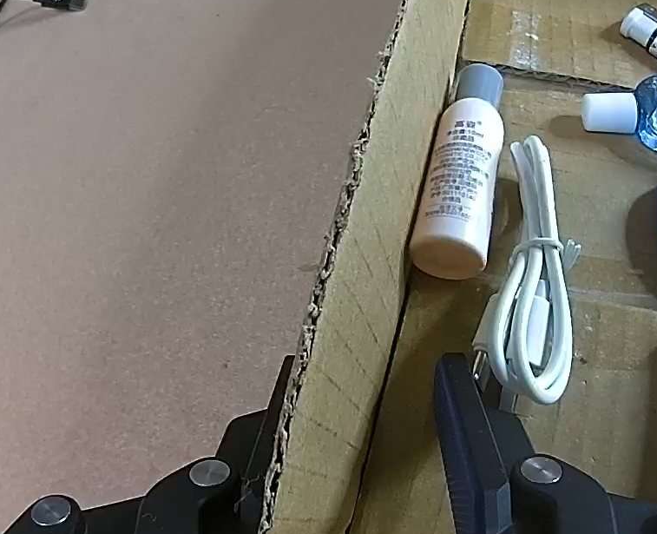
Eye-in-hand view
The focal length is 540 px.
In this image, the depth of the spot at (655, 40) is roughly 16.2 cm.
The spot at (248, 280) and the spot at (655, 40) are 17.3 cm apart.
The distance from the camera to the spot at (97, 491) is 13.3 cm.
Relative to the camera, the spot at (438, 297) sits at a depth of 13.9 cm.
